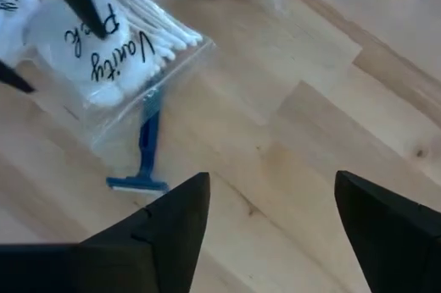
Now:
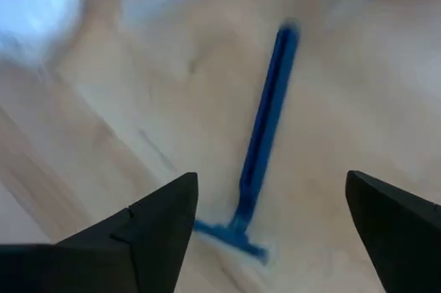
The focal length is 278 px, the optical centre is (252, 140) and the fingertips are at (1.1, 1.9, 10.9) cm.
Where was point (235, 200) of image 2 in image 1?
[140, 156]
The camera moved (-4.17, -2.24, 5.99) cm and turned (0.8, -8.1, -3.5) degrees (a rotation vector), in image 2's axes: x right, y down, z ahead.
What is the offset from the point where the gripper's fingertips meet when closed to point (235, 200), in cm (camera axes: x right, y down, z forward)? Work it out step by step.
Same point in image 1: (140, 156)
Lens distortion: small
With the camera's turn undone = (140, 156) rotated by (-0.8, 8.1, 3.5) degrees = (183, 154)
Parallax in x = 183 − 235 = -52 px
Pixels from centre = 183 − 252 = -69 px
Depth = (focal length × move right − pixels from centre × move ahead) ÷ parallax = (278 × (-4.17) − (-69) × 5.99) ÷ (-52) = (-1159.26 − (-413.31)) ÷ (-52) = -745.95 ÷ (-52) = 14.3 cm
Right of the camera = (x − centre x) × depth ÷ focal length = (235 − 252) × 14.3 ÷ 278 = -0.9 cm
Down from the camera = (y − centre y) × depth ÷ focal length = (200 − 140) × 14.3 ÷ 278 = 3.1 cm
From the fingertips = (right, down, depth) − fingertips = (-0.9, 3.1, 14.3) − (1.1, 1.9, 10.9) = (-2.0, 1.2, 3.4) cm
Between the fingers? no
